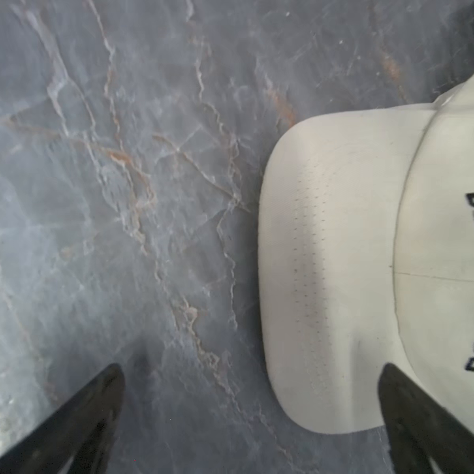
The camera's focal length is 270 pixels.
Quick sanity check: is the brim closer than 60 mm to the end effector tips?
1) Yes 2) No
2

